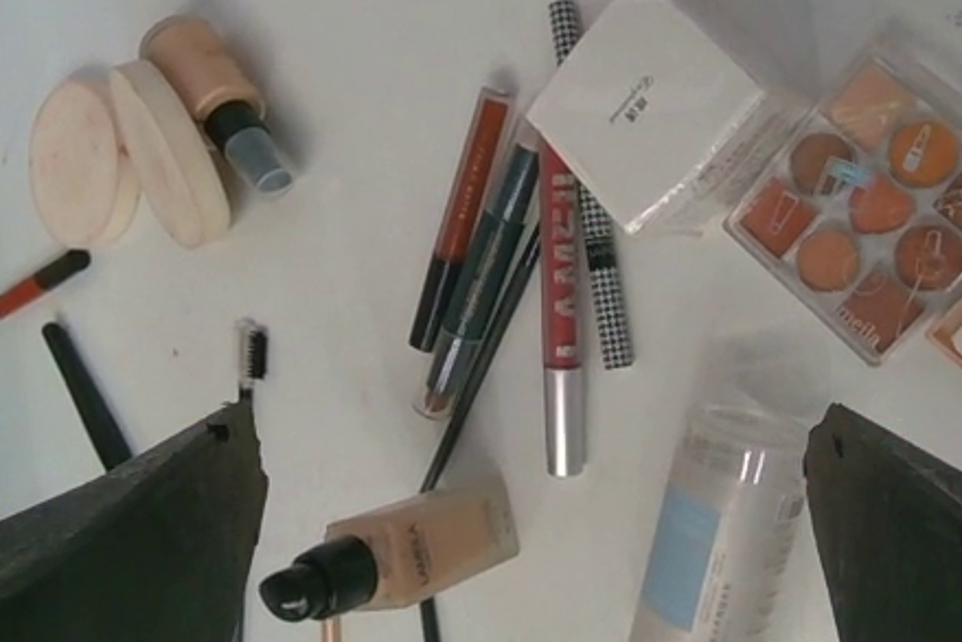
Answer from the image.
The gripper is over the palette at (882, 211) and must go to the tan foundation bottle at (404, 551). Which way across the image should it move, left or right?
left
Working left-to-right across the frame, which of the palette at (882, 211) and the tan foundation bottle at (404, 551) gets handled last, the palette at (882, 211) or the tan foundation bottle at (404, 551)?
the palette
